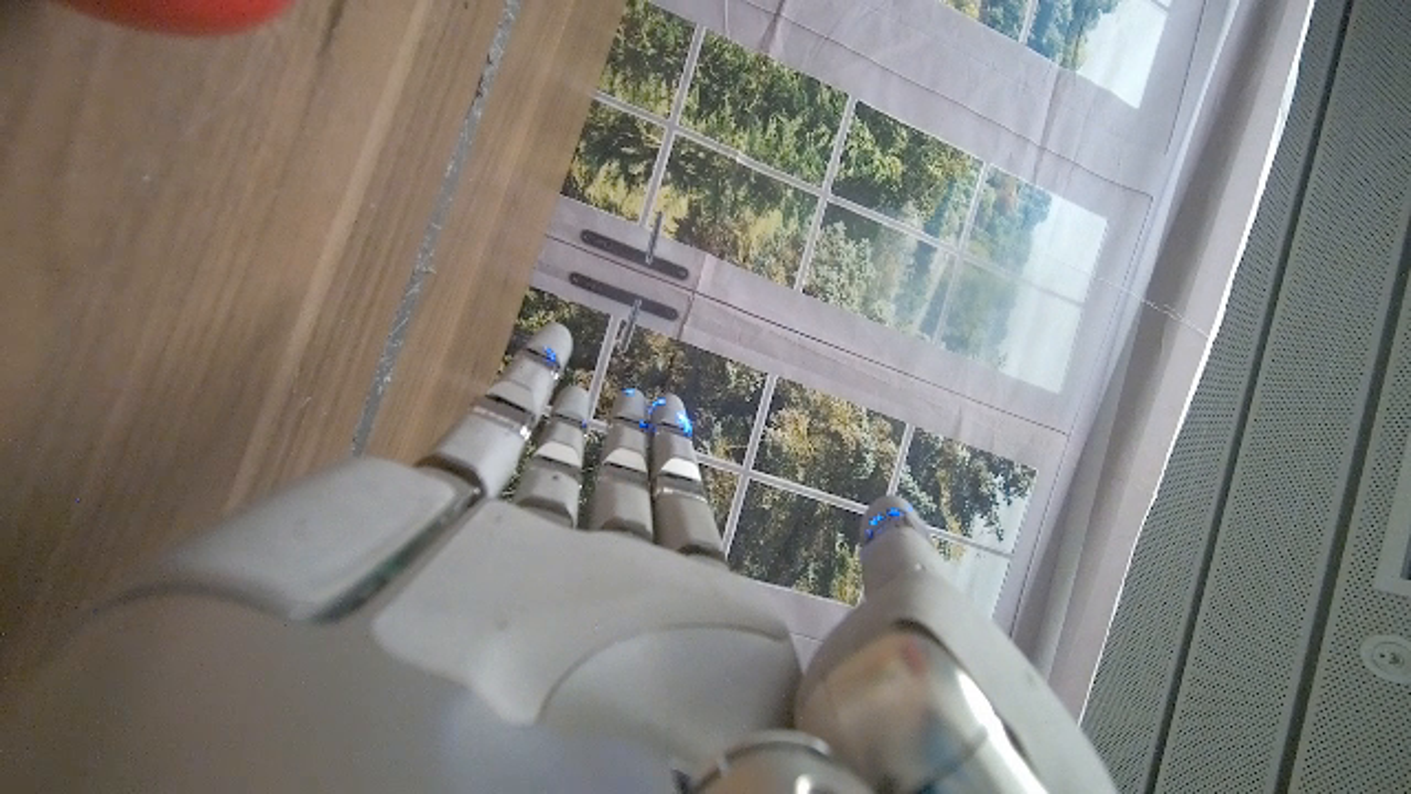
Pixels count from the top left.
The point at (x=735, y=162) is 17.0 cm above the table.
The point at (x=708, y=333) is 20.3 cm above the table.
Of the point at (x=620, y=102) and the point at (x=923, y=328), the point at (x=620, y=102) is lower.
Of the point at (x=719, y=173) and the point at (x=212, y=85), the point at (x=212, y=85) is lower.
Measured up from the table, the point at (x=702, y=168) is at 13.6 cm.
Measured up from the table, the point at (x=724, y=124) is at 14.4 cm.
